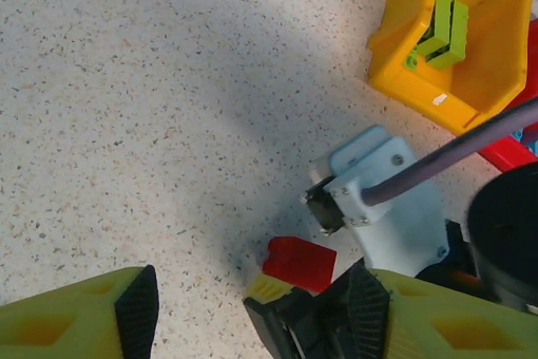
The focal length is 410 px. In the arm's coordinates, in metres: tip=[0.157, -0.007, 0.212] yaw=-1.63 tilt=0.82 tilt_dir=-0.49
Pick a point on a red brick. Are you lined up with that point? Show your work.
Red brick: at (300, 263)
Spot straight below the gripper: (132, 260)
Gap right in the image ~ 0.111 m
Gap up in the image ~ -0.001 m
Image right, in the arm's axes = (cos(yaw), sin(yaw)) = (cos(-1.63), sin(-1.63)) = (-0.059, -0.998)
Image up, in the arm's axes = (-sin(yaw), cos(yaw)) = (0.998, -0.059)
Move = gap right * image right + gap up * image up = 0.111 * (-0.059, -0.998) + (-0.001) * (0.998, -0.059) = (-0.008, -0.111) m
New position = tip + move = (0.157, -0.007) + (-0.008, -0.111) = (0.149, -0.118) m
Length of the move = sqrt((-0.008)**2 + (-0.111)**2) = 0.111 m
Lined up (within 0.02 m)? 0.111 >= 0.02, so no
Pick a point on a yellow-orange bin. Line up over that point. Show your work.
Yellow-orange bin: at (455, 23)
Spot straight below the gripper: (132, 260)
Gap right in the image ~ 0.292 m
Gap up in the image ~ 0.227 m
Image right, in the arm's axes = (cos(yaw), sin(yaw)) = (cos(-1.63), sin(-1.63)) = (-0.059, -0.998)
Image up, in the arm's axes = (-sin(yaw), cos(yaw)) = (0.998, -0.059)
Move = gap right * image right + gap up * image up = 0.292 * (-0.059, -0.998) + 0.227 * (0.998, -0.059) = (0.209, -0.305) m
New position = tip + move = (0.157, -0.007) + (0.209, -0.305) = (0.366, -0.312) m
Length of the move = sqrt(0.209**2 + (-0.305)**2) = 0.370 m
Lined up to begin with (within 0.02 m)? 0.370 >= 0.02, so no
